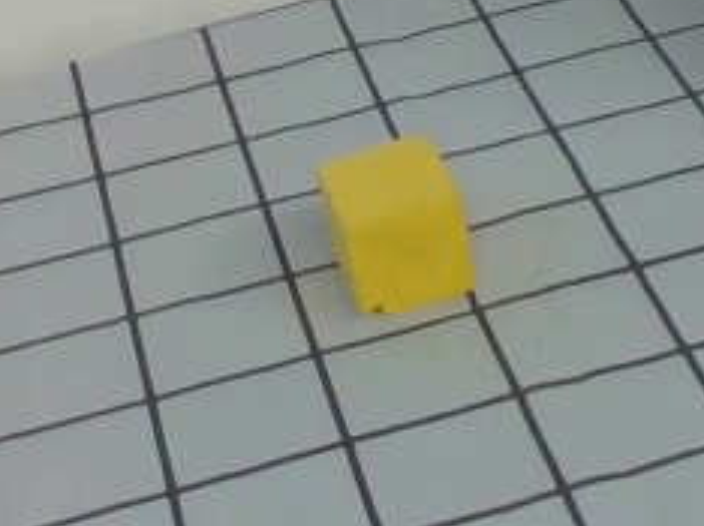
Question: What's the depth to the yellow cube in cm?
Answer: 51.7 cm

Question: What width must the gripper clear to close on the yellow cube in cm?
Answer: 3.8 cm

